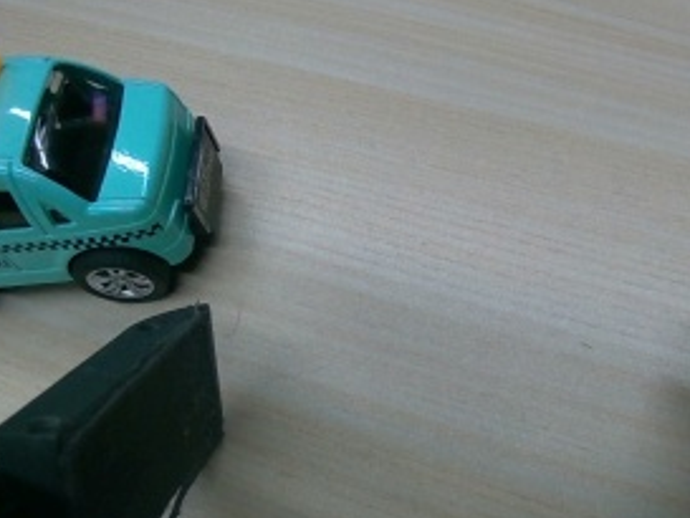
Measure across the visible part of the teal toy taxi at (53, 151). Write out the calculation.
Actual size ≈ 3.9 cm
Opposite edges: (53, 59), (53, 281)
Apparent size = 281 - 59 = 222 px
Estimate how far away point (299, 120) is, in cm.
13.3
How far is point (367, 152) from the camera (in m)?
0.128
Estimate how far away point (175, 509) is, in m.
0.090
